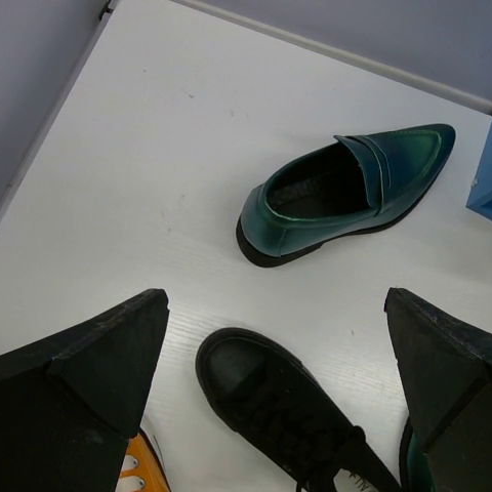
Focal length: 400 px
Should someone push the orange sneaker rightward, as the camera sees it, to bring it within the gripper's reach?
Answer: Yes.
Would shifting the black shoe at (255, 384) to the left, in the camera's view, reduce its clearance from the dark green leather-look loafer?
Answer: No.
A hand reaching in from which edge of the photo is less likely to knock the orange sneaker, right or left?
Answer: Right.
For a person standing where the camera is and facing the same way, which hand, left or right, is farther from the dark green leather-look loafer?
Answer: Left.
